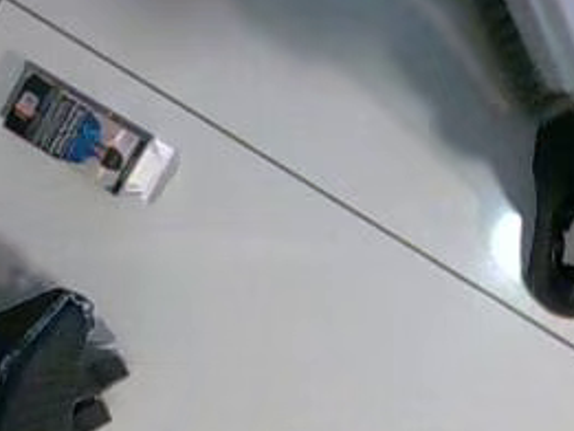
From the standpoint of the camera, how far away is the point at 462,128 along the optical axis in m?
0.643

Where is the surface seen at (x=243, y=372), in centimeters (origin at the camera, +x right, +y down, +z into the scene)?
(-3.2, 12.2, 69.1)

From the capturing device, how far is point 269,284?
26.55 inches

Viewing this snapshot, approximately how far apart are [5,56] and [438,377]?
1.322 feet

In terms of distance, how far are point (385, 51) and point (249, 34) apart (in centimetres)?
9.8

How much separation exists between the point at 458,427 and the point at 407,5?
32.6 centimetres

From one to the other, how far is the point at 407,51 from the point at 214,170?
164 millimetres

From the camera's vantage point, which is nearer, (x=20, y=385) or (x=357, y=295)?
(x=20, y=385)

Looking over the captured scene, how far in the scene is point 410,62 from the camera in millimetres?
634

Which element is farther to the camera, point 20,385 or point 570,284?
point 570,284

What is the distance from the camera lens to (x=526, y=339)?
2.220 ft

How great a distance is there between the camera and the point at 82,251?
2.209ft

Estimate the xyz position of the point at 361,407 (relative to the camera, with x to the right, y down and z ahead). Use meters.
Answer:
(0.060, 0.150, 0.695)

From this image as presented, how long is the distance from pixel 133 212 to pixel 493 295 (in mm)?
278

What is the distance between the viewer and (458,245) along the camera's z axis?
66.2 cm

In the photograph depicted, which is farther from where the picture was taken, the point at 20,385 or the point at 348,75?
the point at 348,75

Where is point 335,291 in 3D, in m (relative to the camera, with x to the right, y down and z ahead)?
(0.038, 0.057, 0.674)

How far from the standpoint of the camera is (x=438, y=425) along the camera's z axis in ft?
2.283

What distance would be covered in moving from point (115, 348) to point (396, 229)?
9.24 inches

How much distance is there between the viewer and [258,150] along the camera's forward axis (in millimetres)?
653

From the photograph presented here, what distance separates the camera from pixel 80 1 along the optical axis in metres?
0.635
